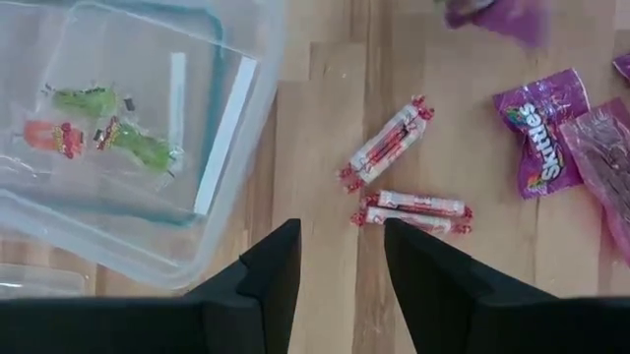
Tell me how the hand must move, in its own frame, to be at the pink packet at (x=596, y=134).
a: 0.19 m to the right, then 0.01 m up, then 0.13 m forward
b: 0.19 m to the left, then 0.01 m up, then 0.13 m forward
a

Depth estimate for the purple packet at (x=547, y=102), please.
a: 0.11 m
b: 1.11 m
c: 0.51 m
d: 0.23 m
d

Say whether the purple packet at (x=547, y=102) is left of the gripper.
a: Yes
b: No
b

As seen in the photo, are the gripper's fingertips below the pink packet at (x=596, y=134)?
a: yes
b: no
a

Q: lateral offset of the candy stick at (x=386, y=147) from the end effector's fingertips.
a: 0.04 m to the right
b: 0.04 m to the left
a

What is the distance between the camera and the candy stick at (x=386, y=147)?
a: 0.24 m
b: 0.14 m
a

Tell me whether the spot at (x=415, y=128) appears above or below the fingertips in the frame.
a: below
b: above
b

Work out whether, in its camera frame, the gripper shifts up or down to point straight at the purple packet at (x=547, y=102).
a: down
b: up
b

